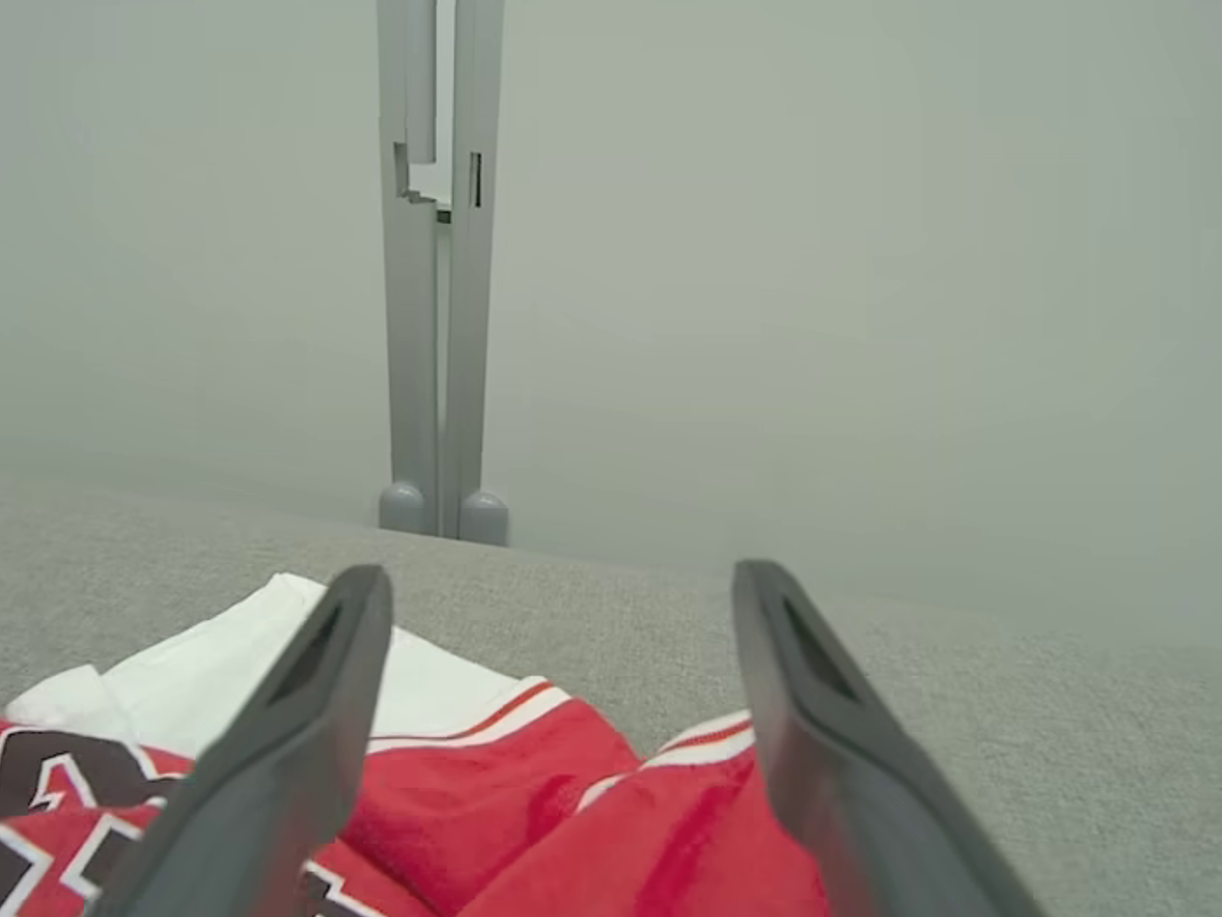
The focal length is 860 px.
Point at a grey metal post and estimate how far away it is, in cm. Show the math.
Pixel: (440, 241)
Edge pixels: (383, 220), (493, 220)
Span in the image = 493 - 383 = 110 px
True span ≈ 8.1 cm
Distance = focal length · true span / span in the image = 860 · 8.1 / 110 = 63.3 cm
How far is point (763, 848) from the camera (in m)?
0.185
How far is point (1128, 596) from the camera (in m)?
0.661
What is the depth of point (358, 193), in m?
0.620
